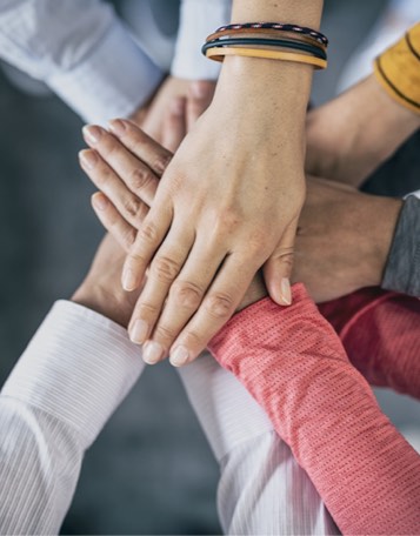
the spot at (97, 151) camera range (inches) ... 23.9
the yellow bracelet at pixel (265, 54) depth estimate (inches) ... 20.7
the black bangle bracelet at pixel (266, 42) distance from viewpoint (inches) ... 20.6
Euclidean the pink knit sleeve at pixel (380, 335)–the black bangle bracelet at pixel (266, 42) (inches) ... 7.6
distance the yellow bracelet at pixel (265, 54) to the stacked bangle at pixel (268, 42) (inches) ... 0.3
